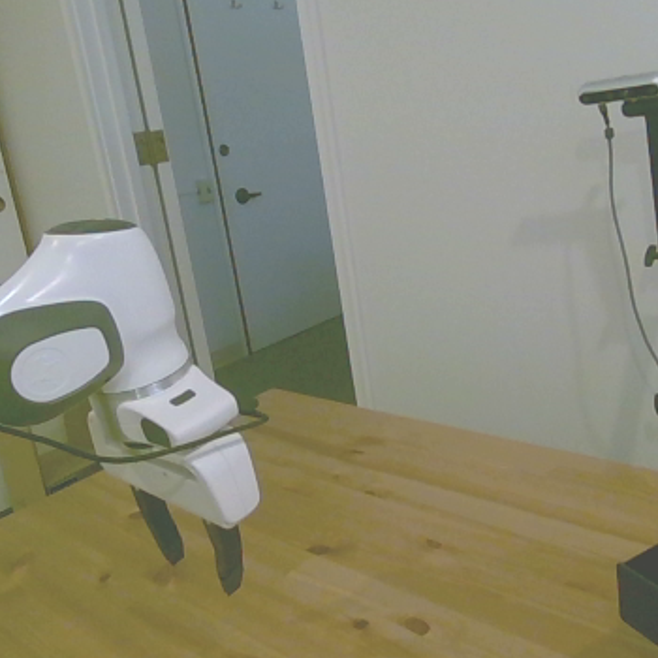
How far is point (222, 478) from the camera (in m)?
0.59
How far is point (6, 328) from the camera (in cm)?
50.3
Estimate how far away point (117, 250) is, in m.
0.56
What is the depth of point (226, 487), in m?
0.59
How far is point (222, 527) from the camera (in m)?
0.64
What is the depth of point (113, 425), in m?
0.61
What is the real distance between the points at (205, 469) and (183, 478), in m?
0.05
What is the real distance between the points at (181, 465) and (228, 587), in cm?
13.5
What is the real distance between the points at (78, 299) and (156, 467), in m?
0.18
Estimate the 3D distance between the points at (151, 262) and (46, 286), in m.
0.08
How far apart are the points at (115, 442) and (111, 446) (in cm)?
0.7
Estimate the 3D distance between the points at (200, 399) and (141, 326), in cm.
7.6
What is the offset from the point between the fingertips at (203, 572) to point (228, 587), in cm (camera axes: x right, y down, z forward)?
3.2, 0.0, -3.8
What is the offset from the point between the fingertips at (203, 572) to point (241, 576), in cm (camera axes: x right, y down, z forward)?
4.1, -0.6, -2.7
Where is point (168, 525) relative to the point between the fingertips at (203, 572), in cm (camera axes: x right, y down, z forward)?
-3.7, -4.2, 1.1
